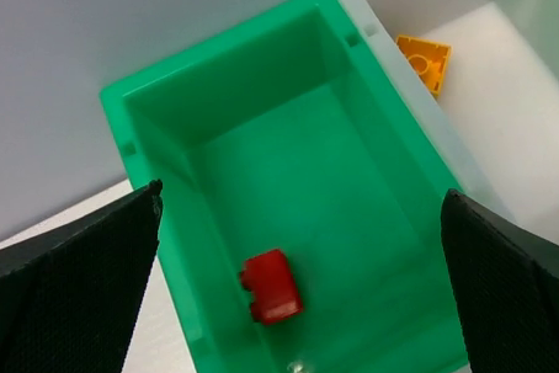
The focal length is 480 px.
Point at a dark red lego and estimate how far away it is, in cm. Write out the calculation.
Position in the image: (266, 276)
Edge pixels: (258, 255), (281, 320)
Apparent size = sqrt((281 - 258)^2 + (320 - 255)^2) = 69 px
Real size ≈ 3.2 cm
Distance from the camera = focal length * real size / apparent size = 480 * 3.2 / 69 = 22.3 cm
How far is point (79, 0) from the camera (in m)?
0.179
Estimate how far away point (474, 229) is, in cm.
11.7
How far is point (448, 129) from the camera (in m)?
0.202
